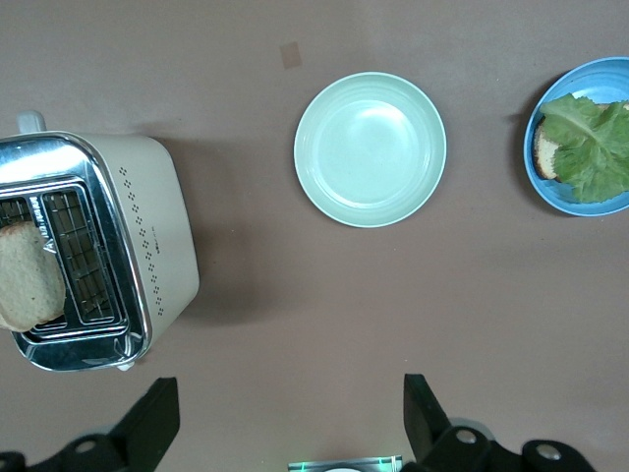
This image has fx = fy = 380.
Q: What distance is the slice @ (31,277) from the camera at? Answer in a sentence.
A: In camera coordinates, the slice @ (31,277) has a depth of 379 mm.
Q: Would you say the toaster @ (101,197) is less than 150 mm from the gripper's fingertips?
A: no
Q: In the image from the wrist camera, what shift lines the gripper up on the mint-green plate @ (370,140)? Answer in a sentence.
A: The alignment correction needed for the mint-green plate in the end effector's frame is 80 mm to the right and 165 mm up.
